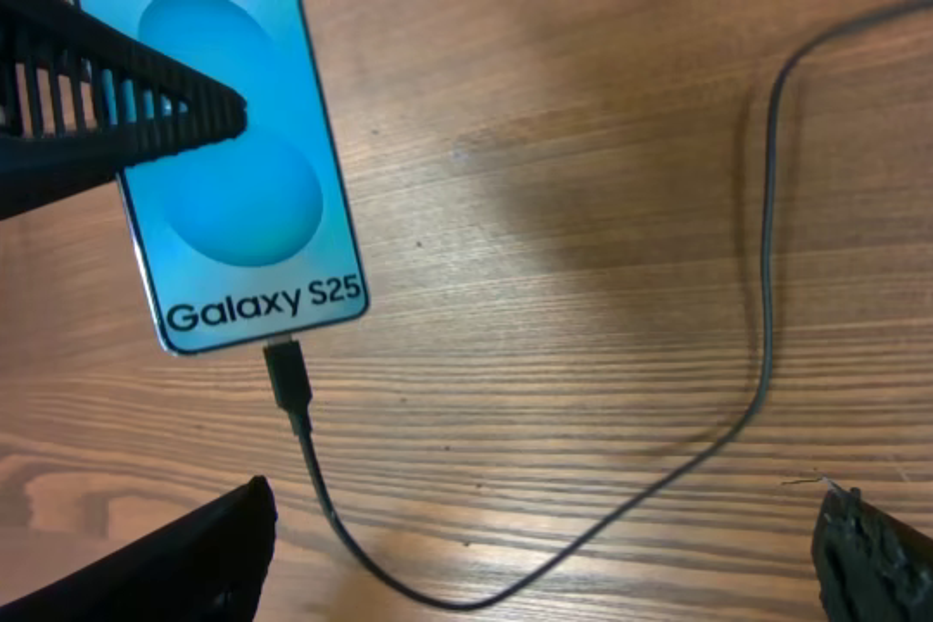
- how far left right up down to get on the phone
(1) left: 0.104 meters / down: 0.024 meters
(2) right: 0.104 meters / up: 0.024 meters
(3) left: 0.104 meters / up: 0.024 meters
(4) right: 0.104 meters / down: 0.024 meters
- 3
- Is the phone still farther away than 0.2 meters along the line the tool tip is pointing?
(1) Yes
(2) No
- 2
